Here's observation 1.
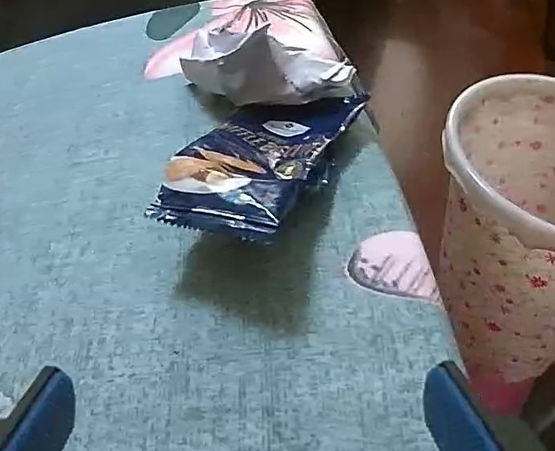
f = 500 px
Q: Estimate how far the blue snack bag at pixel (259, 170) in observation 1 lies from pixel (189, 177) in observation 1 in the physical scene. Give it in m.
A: Around 0.030 m
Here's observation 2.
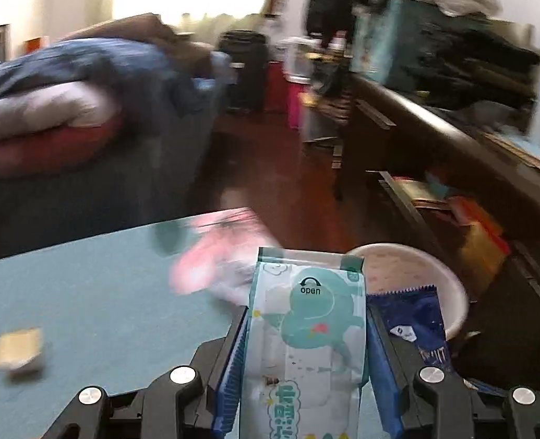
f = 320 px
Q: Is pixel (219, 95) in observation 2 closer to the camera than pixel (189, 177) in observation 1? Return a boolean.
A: False
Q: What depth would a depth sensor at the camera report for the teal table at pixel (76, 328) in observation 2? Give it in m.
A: Around 0.259 m
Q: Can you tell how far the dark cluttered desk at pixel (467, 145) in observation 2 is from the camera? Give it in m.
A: Around 0.546 m
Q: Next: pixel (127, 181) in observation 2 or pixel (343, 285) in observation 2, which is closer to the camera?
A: Pixel (343, 285) in observation 2
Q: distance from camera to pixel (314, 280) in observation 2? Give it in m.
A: Around 0.108 m
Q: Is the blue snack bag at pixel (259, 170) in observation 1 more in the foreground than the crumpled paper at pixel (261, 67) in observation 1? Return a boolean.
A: True
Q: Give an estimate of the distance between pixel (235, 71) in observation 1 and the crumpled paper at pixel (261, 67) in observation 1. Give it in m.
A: Around 0.014 m
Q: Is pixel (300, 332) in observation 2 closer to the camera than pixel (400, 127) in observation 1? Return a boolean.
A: True
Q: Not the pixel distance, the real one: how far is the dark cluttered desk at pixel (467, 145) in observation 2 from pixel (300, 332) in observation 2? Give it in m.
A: Around 0.622 m
